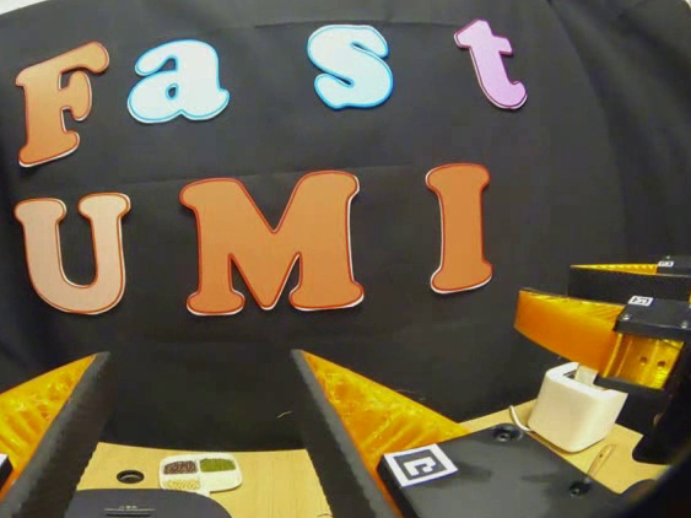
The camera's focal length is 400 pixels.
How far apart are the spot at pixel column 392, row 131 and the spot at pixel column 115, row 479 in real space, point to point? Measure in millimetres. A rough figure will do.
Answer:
Straight-line distance, the spot at pixel column 392, row 131 to the spot at pixel column 115, row 479: 1041 millimeters.
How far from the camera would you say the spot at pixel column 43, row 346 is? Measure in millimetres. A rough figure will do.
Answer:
The spot at pixel column 43, row 346 appears at a camera distance of 804 millimeters.
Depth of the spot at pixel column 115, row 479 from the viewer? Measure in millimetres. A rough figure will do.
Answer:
From the viewpoint of this photo, the spot at pixel column 115, row 479 is 619 millimeters away.
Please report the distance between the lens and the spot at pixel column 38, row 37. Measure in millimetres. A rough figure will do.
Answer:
The spot at pixel column 38, row 37 appears at a camera distance of 696 millimeters.
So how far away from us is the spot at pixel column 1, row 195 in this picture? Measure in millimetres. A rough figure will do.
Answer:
Measured from the camera, the spot at pixel column 1, row 195 is 718 millimeters away.
